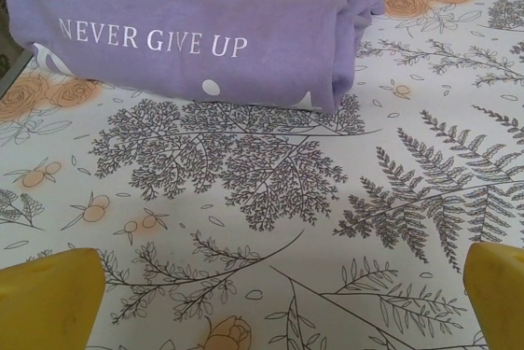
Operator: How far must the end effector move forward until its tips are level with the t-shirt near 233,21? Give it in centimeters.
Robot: In the pointing direction, the distance still to close between the jaws and the t-shirt near 233,21 is 13.2 cm.
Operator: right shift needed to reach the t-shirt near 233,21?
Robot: no
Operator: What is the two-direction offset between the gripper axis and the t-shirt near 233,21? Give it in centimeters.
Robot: To center the t-shirt near 233,21 on the tool axis, the gripper moves 2.5 cm to the left and 3.9 cm up.
